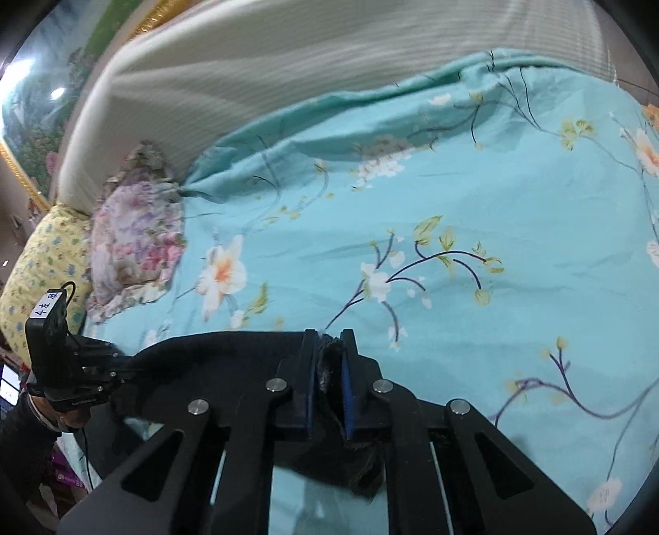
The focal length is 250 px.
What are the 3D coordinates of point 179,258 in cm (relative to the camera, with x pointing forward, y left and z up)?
(35.5, 23.6, 2.0)

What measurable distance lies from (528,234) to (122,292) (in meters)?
0.64

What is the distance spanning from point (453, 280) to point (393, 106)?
0.22 m

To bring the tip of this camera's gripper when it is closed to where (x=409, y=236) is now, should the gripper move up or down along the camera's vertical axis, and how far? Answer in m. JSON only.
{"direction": "up", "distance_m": 0.060}

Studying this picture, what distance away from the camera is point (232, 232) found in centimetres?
31.7

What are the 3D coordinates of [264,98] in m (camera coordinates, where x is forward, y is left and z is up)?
(0.290, 0.090, 0.246)

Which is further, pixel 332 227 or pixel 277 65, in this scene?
pixel 277 65

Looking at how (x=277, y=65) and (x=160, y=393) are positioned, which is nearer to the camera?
(x=160, y=393)

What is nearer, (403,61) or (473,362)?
(473,362)

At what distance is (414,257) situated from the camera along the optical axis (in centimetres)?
16.0

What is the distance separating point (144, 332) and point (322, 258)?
32.2 cm

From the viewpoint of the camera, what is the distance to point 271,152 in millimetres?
294

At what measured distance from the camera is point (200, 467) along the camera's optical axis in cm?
4.7

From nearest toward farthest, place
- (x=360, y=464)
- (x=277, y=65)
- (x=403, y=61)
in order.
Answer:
1. (x=360, y=464)
2. (x=403, y=61)
3. (x=277, y=65)

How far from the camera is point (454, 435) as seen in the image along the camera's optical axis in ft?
0.18

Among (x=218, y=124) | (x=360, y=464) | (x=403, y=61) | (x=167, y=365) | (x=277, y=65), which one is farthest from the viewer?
(x=218, y=124)

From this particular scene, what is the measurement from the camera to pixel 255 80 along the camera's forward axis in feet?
0.89

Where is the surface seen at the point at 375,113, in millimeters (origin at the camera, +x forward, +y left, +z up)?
(248, -55, 182)

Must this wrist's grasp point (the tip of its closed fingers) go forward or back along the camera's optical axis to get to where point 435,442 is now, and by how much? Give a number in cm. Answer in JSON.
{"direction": "back", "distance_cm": 6.7}

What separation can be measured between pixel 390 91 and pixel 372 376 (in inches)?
12.20

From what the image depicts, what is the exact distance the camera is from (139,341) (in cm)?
31.1

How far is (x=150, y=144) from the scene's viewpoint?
330 millimetres

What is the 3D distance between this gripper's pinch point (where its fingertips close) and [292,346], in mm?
42

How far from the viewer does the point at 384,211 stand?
0.659 ft

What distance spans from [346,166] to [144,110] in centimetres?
36.2

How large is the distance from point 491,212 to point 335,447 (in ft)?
0.60

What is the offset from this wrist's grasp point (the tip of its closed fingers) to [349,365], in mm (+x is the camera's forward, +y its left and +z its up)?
(-37, -7, 0)
